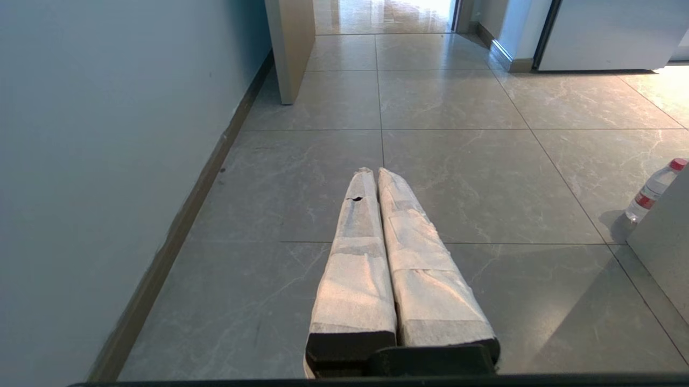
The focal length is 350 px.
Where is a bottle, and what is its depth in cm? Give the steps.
Position in the image: (654, 188)
Edge pixels: (628, 220), (679, 157)
Size in pixels = sqrt((679 - 628)^2 + (220 - 157)^2) = 81 px
Real size ≈ 21.0 cm
Distance = focal length * real size / size in pixels = 350 * 21.0 / 81 = 90.7 cm
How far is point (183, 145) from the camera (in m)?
1.024
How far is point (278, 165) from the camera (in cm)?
127.5
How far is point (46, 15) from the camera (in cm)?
57.6
